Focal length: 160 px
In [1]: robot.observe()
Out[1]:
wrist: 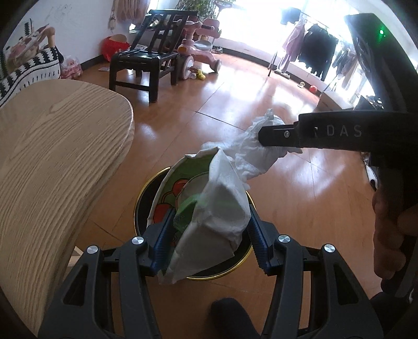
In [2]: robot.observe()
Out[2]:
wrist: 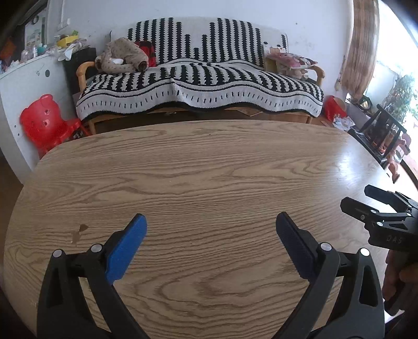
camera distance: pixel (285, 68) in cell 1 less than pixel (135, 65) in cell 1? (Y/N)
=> N
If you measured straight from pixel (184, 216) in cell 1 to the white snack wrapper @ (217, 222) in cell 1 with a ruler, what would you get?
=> approximately 2.4 cm
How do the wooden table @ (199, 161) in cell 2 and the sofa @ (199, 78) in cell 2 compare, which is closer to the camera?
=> the wooden table
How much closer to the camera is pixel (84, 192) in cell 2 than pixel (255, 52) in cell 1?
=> 203.3 cm
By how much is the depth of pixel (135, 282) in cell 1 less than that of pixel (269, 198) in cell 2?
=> 20.4 cm
